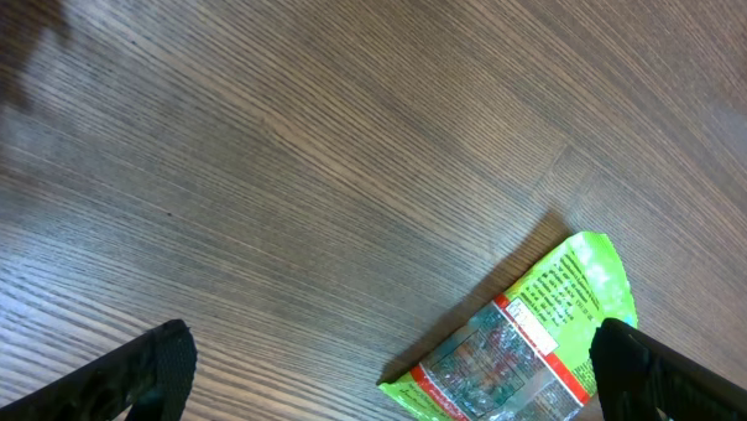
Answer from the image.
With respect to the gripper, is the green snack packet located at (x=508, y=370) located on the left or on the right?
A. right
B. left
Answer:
A.
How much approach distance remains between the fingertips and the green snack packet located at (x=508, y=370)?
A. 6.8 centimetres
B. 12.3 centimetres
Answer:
B.
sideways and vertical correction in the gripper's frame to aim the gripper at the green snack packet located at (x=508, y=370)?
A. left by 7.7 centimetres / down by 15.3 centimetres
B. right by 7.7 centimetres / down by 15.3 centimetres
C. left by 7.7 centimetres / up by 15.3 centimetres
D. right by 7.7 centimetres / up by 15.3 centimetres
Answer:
B.
